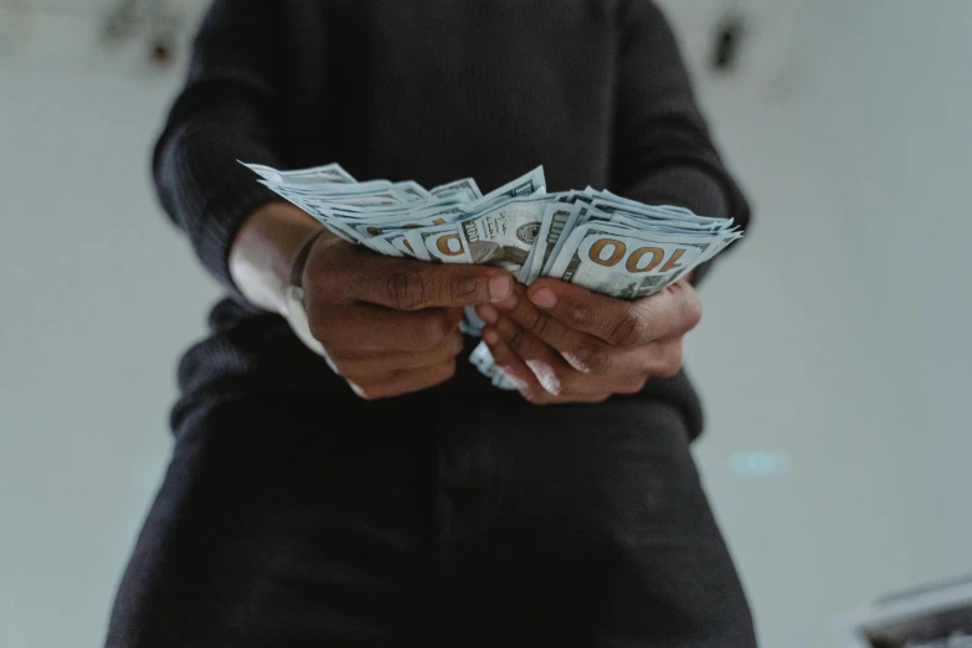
What's the depth to the hundred dollar bill @ (627, 260), in millimetres? Looks like 710 mm.
How far off is the silver watch from whoever took this picture, in millimetres? It's roughly 777 mm from the lens.
What's the 3D distance the black pants @ (431, 530) to the silver watch @ (298, 299), in millimetres? 167 mm or so.
How far is the fan of cash from where the picture was taken, in millimetres? It's about 694 mm away.
Ranking the spot at (637, 235) and the spot at (451, 415) by distance from the camera, which comes out farther? The spot at (451, 415).
Find the depth of the black pants. (in millimetres) Close to 762 mm.
